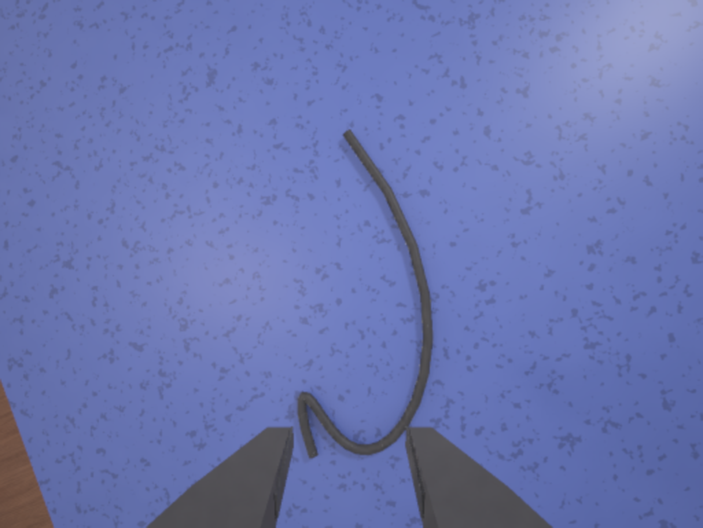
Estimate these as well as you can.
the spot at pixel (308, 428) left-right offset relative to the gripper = 0.026 metres left
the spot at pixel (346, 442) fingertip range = 0.145 metres
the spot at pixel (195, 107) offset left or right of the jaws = 0.105 metres left
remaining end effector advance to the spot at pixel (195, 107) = 0.184 metres
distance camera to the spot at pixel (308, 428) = 0.233 metres
